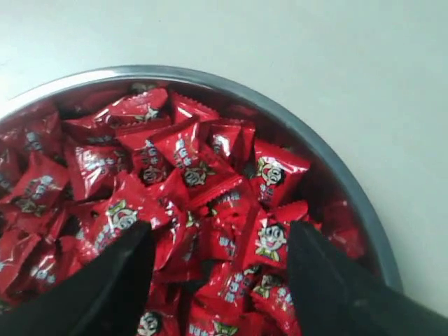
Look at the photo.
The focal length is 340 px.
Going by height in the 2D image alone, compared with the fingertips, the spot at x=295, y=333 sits lower.
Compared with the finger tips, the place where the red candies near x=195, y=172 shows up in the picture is higher.
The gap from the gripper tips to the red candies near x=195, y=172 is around 6 centimeters.
